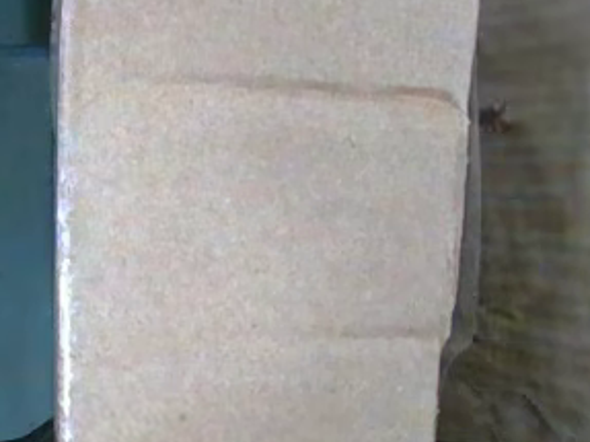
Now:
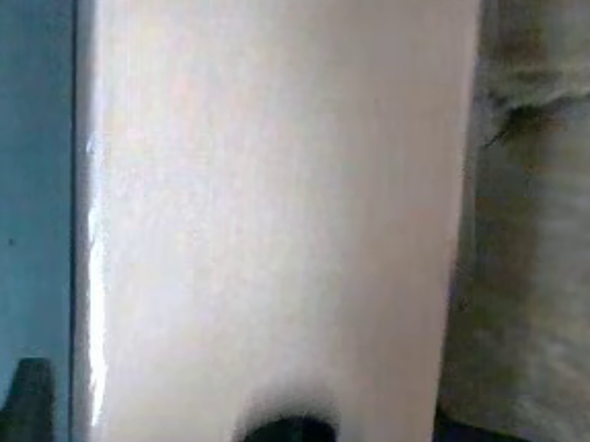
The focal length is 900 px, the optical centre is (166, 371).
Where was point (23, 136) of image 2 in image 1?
[9, 180]
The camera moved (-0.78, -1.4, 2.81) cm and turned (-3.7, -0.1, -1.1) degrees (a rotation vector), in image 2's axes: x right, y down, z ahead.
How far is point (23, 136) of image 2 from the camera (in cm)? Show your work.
Same point in image 1: (9, 180)
Lens distortion: small
With the camera's turn undone = (9, 180) rotated by (3.7, 0.1, 1.1) degrees = (12, 115)
Shift in y = 115 - 136 = -21 px
Pixels from centre = 115 - 371 = -256 px
Depth = (focal length * move down - pixels from centre * move ahead) / shift = (900 * (-1.4) - (-256) * 2.81) / (-21) = (-1260 - (-719.36)) / (-21) = -540.64 / (-21) = 25.7 cm
